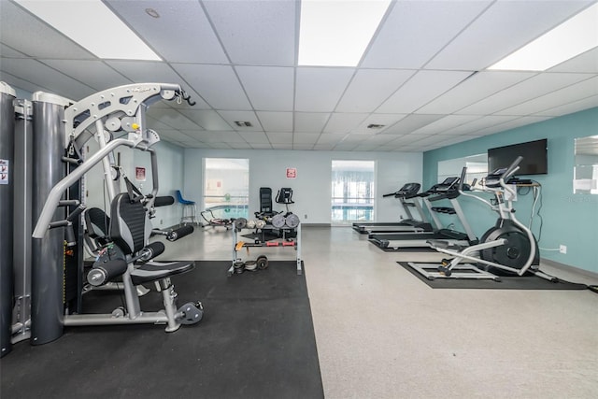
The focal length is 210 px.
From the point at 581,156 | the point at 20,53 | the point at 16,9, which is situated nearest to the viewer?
the point at 16,9

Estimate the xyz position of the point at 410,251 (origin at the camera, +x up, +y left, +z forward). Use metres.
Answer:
(-1.05, -2.24, 4.23)

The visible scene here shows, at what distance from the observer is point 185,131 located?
182 inches

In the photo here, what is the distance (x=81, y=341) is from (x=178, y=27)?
8.12 ft

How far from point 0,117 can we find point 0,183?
17.3 inches

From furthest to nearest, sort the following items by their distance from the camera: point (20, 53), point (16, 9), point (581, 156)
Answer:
point (581, 156) → point (20, 53) → point (16, 9)

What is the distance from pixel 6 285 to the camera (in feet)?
4.65

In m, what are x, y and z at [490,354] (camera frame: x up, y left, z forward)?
(-1.14, -1.41, 1.55)

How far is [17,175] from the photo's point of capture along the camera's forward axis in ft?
4.99

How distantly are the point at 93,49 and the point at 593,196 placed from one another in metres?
6.20

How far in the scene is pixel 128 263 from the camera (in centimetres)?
161

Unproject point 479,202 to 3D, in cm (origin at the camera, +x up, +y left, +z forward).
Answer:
(-6, -408, 476)

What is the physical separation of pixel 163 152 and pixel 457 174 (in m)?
7.62

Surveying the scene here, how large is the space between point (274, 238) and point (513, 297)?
330 cm

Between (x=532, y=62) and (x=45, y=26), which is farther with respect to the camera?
(x=532, y=62)

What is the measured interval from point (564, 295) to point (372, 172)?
575 centimetres

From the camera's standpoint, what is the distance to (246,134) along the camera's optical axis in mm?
4766

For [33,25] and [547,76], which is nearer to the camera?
[33,25]

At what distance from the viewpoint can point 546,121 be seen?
3.51 m

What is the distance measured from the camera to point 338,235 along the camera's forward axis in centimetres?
568

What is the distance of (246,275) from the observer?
2922 millimetres

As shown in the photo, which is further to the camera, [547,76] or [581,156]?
[581,156]

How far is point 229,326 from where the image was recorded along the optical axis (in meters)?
1.76
